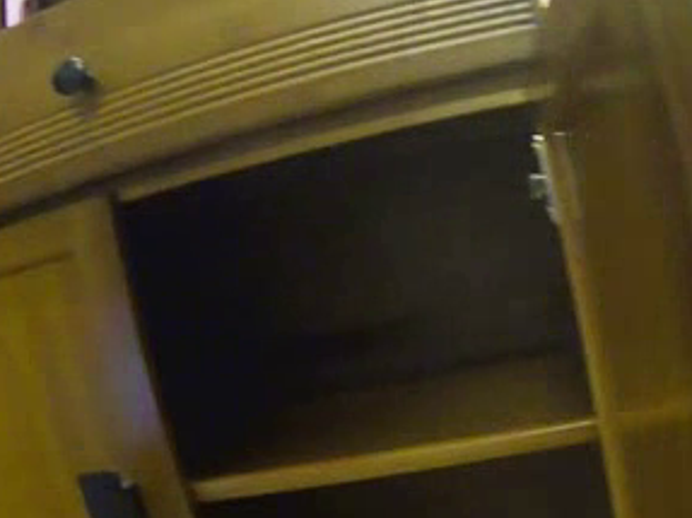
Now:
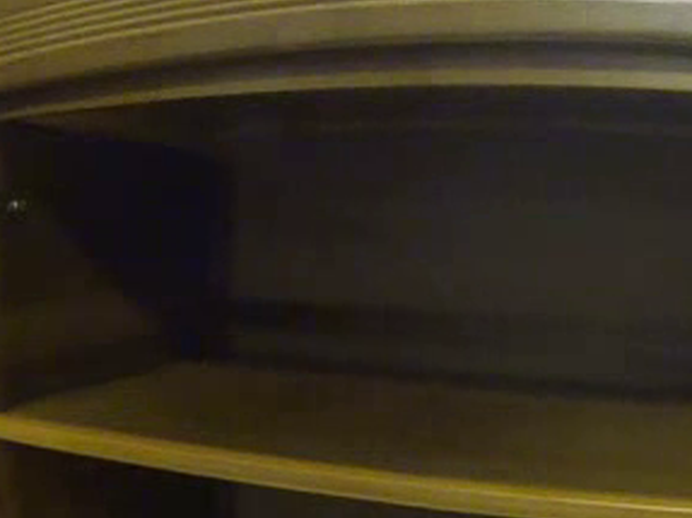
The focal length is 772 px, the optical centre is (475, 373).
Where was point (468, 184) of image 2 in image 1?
[267, 229]
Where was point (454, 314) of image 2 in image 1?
[288, 339]
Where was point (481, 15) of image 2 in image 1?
[182, 130]
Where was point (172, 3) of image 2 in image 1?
out of view
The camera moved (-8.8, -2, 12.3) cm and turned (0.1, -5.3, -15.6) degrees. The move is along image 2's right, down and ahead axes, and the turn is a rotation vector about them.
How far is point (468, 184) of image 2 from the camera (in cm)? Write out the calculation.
Match in image 1: (267, 229)
Lens distortion: too large to triangulate
Estimated depth: about 68.2 cm
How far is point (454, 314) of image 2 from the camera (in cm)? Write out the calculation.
Match in image 1: (288, 339)
Lens distortion: too large to triangulate
Estimated depth: about 70.4 cm
